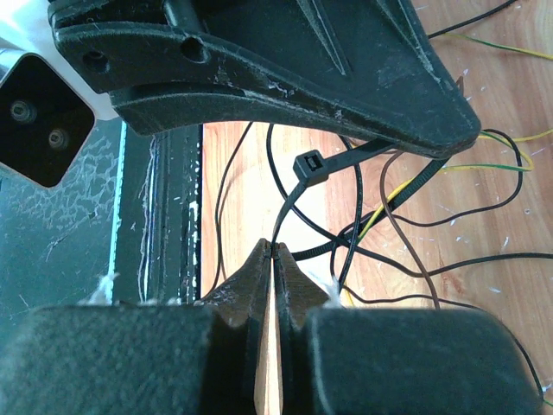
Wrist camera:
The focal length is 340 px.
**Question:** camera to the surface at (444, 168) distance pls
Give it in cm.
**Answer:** roughly 23 cm

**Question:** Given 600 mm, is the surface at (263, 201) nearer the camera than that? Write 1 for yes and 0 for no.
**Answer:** 1

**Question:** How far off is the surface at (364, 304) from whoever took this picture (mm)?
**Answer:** roughly 234 mm

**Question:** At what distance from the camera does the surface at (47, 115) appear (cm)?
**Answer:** roughly 13 cm

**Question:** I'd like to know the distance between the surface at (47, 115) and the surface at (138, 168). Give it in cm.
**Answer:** roughly 27 cm

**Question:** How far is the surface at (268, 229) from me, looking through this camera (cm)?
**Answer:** roughly 28 cm

